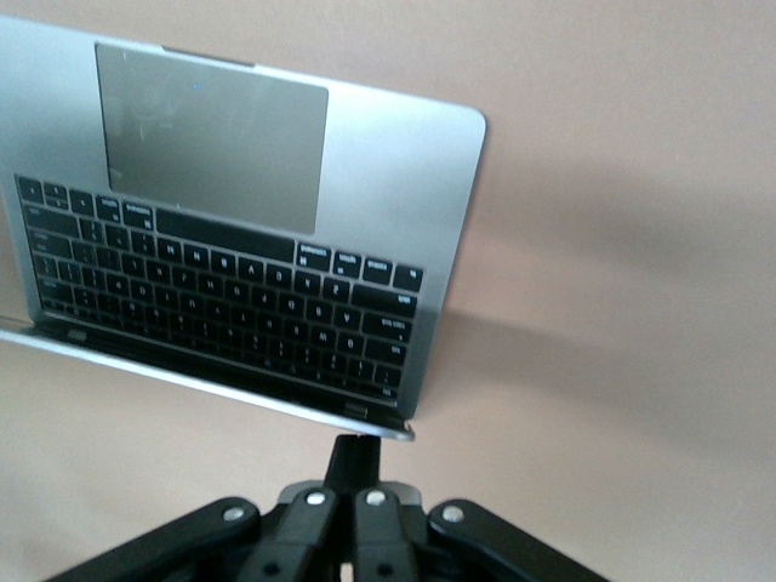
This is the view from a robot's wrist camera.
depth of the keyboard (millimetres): 304
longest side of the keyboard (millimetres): 271
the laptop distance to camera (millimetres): 288
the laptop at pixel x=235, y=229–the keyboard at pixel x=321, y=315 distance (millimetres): 76
